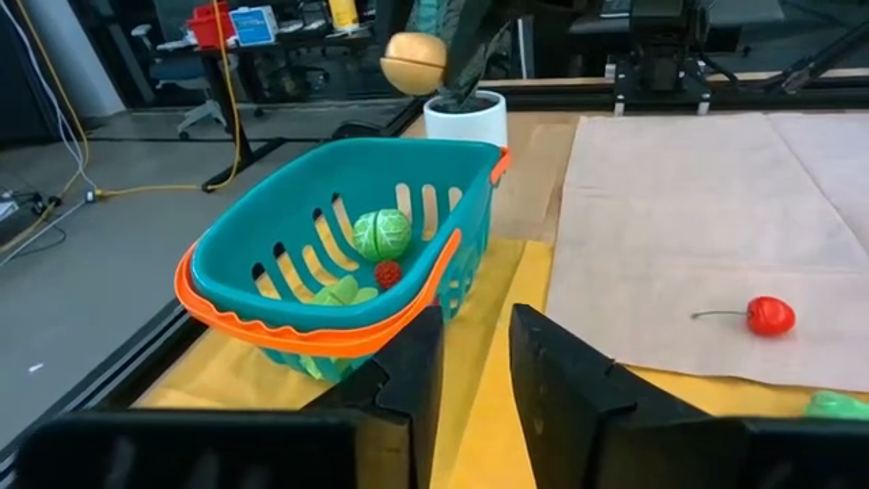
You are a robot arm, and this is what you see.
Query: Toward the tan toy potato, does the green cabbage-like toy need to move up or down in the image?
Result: up
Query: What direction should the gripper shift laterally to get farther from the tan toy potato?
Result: right
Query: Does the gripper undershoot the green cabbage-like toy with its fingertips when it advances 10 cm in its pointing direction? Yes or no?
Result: Yes.
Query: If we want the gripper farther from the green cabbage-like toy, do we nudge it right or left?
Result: right
